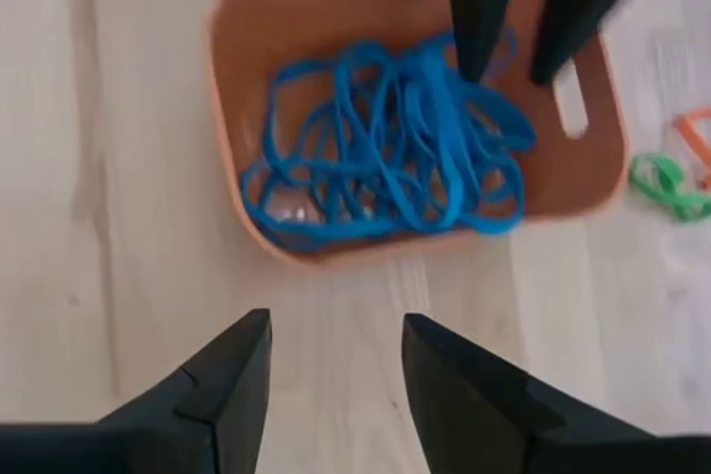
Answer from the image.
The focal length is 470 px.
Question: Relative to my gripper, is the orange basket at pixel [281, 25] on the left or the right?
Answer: Left

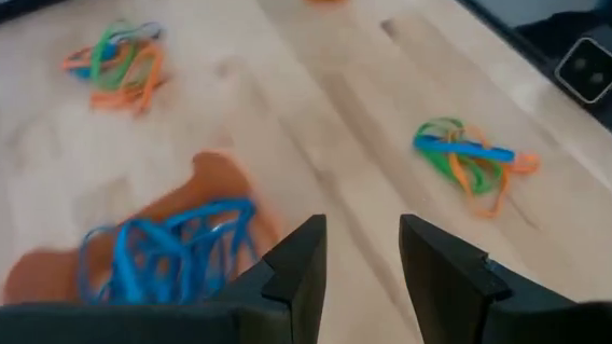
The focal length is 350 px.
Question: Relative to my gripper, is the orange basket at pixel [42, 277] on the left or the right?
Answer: Left

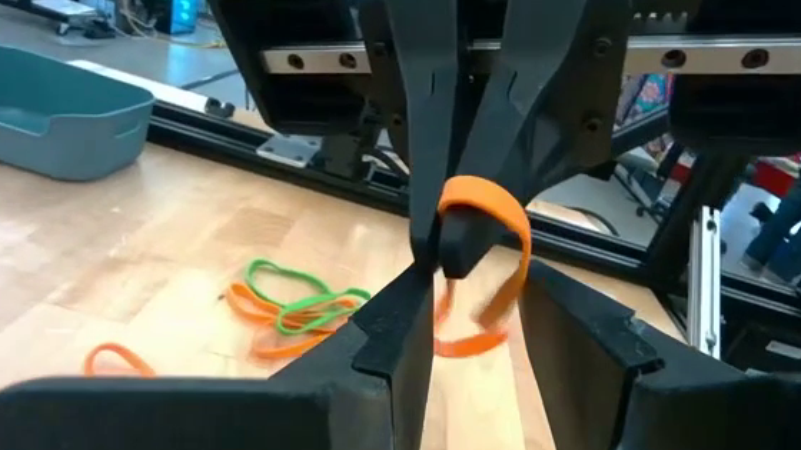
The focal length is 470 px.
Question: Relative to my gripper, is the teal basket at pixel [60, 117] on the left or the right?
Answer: Left

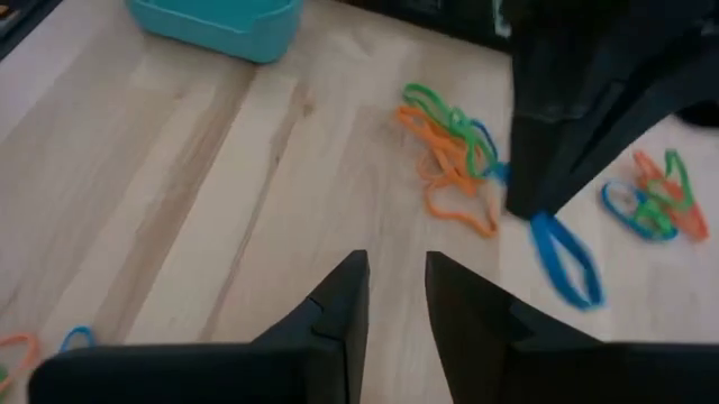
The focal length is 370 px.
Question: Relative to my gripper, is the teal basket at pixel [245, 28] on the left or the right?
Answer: Left

